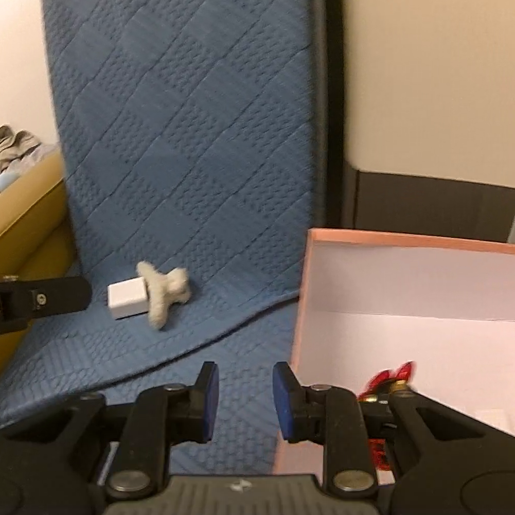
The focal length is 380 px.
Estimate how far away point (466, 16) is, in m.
0.257
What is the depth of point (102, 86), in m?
0.416
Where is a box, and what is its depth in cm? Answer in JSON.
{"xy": [503, 341], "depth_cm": 39.1}
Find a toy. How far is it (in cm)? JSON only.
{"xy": [172, 287], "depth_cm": 48.5}
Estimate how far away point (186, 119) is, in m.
0.417
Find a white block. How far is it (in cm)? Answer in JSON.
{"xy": [126, 297], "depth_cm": 48.4}
